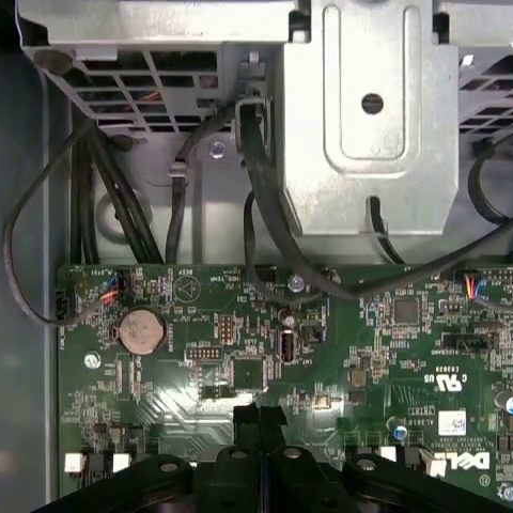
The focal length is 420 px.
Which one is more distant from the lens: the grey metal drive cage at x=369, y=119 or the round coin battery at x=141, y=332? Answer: the round coin battery
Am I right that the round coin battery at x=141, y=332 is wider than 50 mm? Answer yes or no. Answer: no
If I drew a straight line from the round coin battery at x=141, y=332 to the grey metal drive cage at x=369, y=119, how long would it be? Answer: 0.131 m
